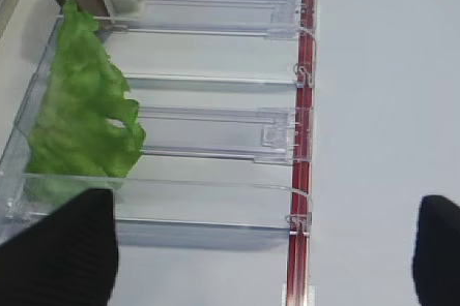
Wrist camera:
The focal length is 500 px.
Q1. depth of the lettuce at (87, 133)
Answer in inches. Digits only.
A1. 10.7

